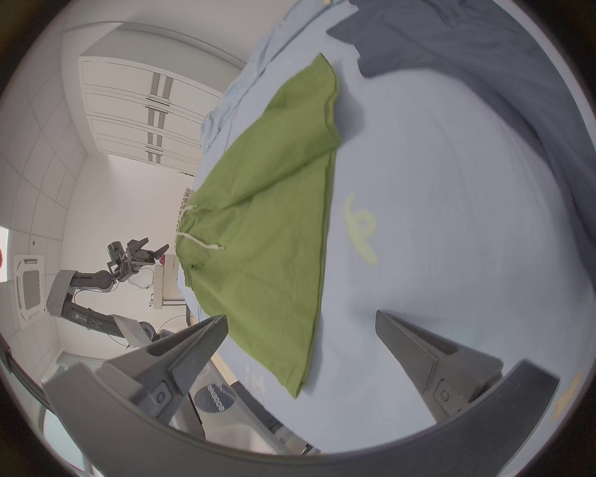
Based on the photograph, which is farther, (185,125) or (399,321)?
(185,125)

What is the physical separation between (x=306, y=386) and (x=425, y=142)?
22.7cm

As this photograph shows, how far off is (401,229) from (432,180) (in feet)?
0.125

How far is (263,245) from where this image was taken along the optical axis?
18.9cm

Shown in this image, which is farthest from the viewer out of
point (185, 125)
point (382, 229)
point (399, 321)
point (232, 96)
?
point (185, 125)

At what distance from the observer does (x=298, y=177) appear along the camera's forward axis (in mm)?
168

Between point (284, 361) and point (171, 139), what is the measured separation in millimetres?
2207

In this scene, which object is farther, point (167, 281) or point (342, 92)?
point (167, 281)

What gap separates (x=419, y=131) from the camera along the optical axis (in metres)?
0.085

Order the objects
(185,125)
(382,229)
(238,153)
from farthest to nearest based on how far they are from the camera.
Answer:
(185,125) > (238,153) > (382,229)

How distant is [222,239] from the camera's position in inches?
11.25

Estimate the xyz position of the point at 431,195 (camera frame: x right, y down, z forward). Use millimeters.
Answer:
(84, -27, 80)

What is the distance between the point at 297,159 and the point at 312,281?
120 mm

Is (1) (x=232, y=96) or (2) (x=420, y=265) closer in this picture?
(2) (x=420, y=265)

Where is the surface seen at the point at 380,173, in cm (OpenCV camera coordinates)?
(6.3, -4.8, 10.7)

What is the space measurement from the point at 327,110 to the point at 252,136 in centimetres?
12.4

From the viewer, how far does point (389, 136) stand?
10.3cm

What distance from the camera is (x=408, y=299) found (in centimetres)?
8.3

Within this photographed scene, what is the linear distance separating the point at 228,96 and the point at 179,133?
1184mm

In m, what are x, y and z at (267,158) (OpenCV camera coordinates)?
(-0.034, -0.091, 0.171)

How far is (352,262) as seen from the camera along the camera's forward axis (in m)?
0.115

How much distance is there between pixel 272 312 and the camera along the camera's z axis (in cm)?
15.3

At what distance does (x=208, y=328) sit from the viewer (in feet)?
0.222
